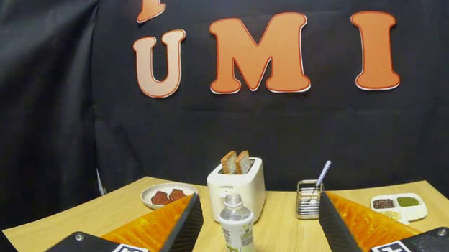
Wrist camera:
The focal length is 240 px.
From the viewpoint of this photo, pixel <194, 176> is 37.4 in away.
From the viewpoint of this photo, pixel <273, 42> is 28.2 in away.
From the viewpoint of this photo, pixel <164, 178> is 40.4 in away.
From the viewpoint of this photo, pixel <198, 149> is 35.9 in away.
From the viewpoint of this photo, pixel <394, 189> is 23.2 in away.
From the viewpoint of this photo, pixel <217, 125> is 33.4 in away.
